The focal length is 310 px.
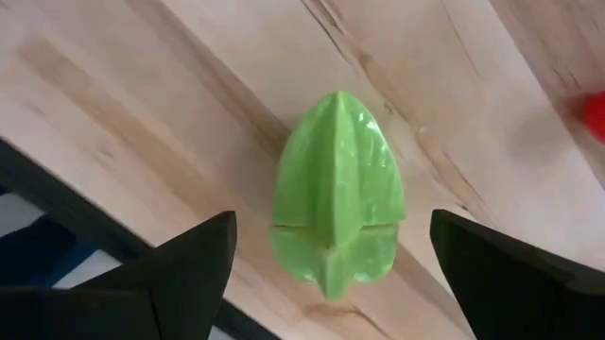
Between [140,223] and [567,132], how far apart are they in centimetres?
20.0

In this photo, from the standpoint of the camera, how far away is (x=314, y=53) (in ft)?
0.398

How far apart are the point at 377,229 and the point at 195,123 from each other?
8.7cm

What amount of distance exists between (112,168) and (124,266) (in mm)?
90

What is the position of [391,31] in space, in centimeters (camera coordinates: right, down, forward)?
(3.1, -5.3, 11.6)

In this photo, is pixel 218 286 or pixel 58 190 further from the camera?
pixel 58 190

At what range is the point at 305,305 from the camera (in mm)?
173

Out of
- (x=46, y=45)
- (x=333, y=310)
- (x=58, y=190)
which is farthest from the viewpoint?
(x=333, y=310)

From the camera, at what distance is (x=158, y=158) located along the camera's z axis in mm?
137

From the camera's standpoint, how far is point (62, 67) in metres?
0.121

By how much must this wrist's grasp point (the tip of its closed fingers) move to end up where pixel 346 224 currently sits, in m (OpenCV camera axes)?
(0.002, 0.000, -0.006)

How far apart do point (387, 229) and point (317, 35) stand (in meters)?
0.078

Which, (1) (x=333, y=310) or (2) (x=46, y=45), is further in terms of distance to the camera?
(1) (x=333, y=310)

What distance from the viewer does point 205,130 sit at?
13.3cm

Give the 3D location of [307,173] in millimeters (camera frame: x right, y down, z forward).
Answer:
(0, 1, 106)

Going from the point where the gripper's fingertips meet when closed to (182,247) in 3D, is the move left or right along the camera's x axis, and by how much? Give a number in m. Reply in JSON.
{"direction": "left", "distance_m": 0.042}

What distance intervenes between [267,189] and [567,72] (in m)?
0.133

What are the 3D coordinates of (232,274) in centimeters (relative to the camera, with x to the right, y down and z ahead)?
(-4.1, 5.5, 16.2)

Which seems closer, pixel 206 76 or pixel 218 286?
pixel 218 286

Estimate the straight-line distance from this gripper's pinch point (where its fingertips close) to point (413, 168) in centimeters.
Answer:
5.0

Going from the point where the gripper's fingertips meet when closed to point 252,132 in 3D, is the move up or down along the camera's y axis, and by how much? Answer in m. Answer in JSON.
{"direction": "up", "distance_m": 0.035}

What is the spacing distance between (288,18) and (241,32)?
1.9 centimetres

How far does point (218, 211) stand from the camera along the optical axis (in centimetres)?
14.8

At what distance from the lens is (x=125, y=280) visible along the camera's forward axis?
0.060 metres

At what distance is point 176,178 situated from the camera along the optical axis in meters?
0.141

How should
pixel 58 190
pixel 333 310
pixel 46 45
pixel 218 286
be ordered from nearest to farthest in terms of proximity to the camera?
1. pixel 218 286
2. pixel 46 45
3. pixel 58 190
4. pixel 333 310

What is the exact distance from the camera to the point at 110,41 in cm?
11.8
